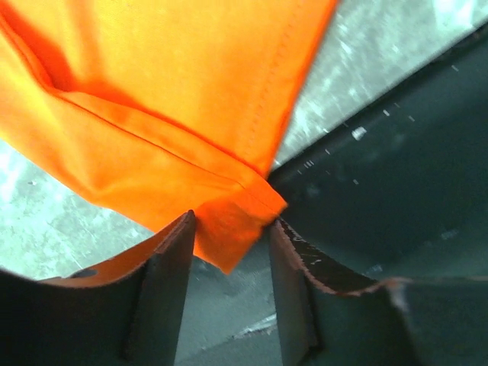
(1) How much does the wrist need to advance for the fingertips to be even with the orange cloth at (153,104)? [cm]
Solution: 4.4 centimetres.
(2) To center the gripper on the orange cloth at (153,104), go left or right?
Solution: Left.
